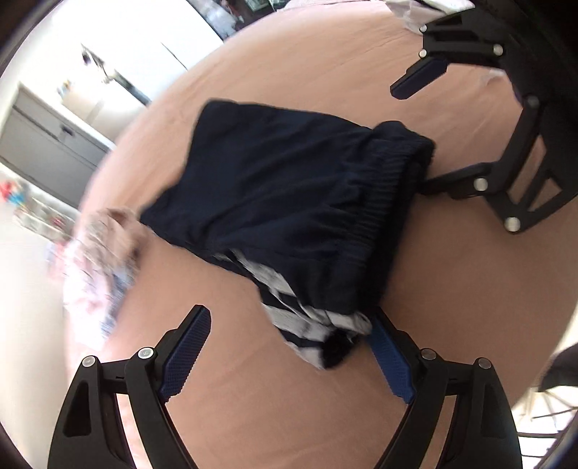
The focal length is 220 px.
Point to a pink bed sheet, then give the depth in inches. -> (451, 307), 3.6 inches
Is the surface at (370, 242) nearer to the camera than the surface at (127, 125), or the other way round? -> surface at (370, 242)
